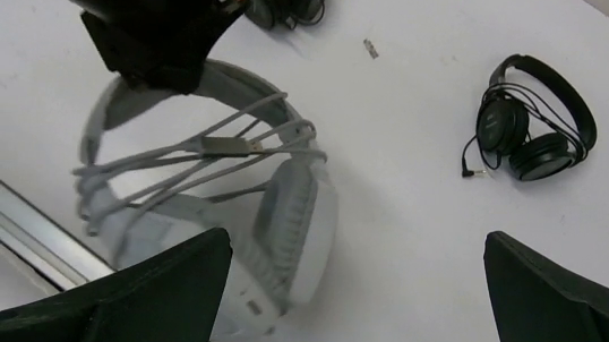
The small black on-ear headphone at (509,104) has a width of 15 centimeters.
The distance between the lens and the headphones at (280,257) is 31 centimeters.
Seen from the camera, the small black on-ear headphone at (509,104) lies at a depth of 51 centimeters.
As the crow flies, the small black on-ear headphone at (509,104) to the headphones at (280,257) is 33 centimeters.
